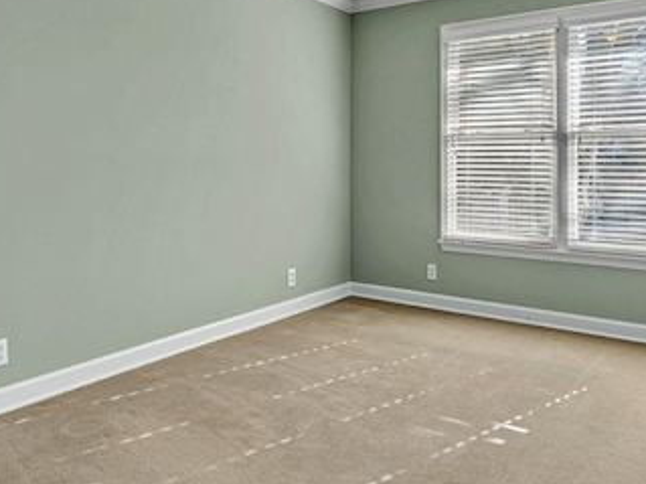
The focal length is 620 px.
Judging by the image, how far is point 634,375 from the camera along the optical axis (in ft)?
11.4

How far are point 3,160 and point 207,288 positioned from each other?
1560mm

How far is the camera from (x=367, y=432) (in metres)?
2.86

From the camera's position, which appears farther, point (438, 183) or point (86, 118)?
point (438, 183)

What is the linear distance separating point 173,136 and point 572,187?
8.98ft

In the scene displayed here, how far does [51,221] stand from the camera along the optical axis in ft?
10.8

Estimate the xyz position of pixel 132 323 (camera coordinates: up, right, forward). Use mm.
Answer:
(-452, -1094, 3750)

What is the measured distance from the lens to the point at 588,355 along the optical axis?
12.6 feet

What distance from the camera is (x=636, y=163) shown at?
396 centimetres

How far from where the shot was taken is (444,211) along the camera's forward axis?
4.93 meters

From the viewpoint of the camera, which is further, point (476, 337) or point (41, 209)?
point (476, 337)

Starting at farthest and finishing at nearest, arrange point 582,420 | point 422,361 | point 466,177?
point 466,177 > point 422,361 > point 582,420

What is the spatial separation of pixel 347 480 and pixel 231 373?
134 cm

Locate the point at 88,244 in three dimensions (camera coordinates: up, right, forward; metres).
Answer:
(0.00, -1.26, 3.47)

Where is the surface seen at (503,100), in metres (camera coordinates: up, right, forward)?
(1.08, 1.37, 4.52)

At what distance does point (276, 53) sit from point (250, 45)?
287 mm

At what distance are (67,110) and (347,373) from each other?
208 centimetres

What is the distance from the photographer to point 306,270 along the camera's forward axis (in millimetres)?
5065

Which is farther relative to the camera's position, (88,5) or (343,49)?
(343,49)

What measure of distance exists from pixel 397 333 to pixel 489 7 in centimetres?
252

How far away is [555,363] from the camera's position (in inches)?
146

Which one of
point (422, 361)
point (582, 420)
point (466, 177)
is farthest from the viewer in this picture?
point (466, 177)

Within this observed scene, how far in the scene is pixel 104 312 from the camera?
11.8 ft
